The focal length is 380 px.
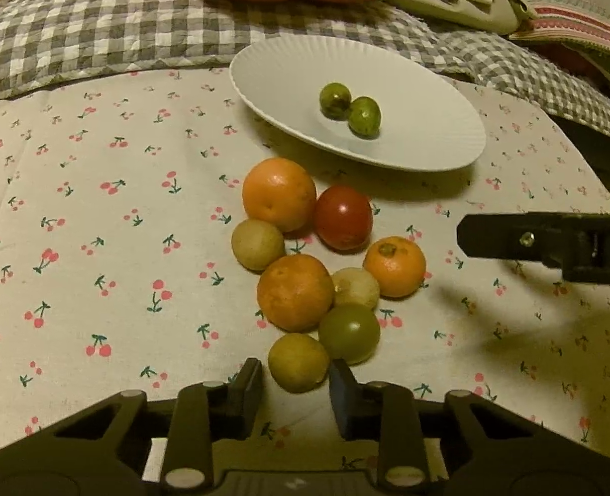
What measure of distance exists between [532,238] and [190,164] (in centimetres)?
20.5

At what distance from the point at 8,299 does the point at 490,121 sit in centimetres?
47.2

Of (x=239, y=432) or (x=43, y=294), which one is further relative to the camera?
(x=43, y=294)

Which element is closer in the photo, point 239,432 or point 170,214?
point 239,432

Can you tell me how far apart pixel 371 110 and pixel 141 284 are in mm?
212

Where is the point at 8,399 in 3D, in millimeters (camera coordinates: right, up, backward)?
(-144, -70, -127)

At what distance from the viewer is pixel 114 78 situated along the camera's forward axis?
0.965 ft

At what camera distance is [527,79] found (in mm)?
448

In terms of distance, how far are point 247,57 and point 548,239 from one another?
26.9cm

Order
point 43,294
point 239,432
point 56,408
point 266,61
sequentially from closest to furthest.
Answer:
point 239,432
point 56,408
point 43,294
point 266,61

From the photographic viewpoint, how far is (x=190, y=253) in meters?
0.20

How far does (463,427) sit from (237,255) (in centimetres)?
14.3

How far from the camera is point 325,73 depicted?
33.0cm

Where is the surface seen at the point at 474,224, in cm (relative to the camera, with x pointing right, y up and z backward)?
(6.9, 1.1, -14.3)

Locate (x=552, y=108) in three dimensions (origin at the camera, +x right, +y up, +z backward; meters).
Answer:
(0.397, 0.233, -0.475)

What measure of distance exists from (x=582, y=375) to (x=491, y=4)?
57.9 centimetres

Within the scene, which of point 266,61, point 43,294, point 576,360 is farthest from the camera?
point 266,61

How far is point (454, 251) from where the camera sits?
9.33 inches

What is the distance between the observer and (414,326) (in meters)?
0.20

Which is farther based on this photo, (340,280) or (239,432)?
(340,280)

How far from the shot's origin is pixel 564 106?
482mm

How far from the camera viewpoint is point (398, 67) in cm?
33.8

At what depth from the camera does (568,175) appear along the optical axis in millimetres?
349
